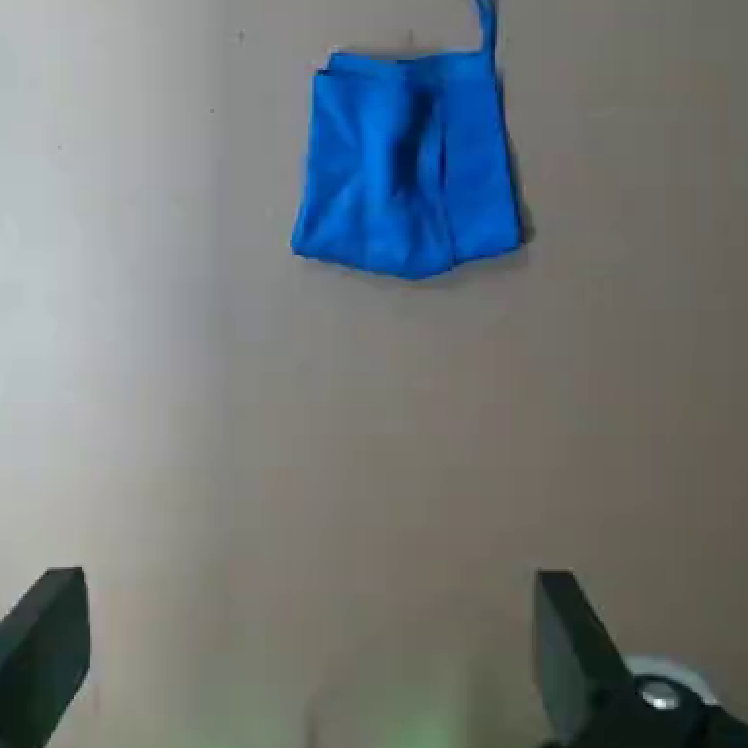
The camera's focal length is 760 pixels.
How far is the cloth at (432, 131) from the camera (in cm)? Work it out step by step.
Real span: about 13.8 cm
Opposite edges: (309, 146), (502, 124)
Apparent span = sqrt((502 - 309)^2 + (146 - 124)^2) = 194 px
Distance = focal length * real span / apparent span = 760 * 13.8 / 194 = 54.1 cm
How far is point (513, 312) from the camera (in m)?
0.572
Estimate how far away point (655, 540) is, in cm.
61.7
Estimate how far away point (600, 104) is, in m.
0.535
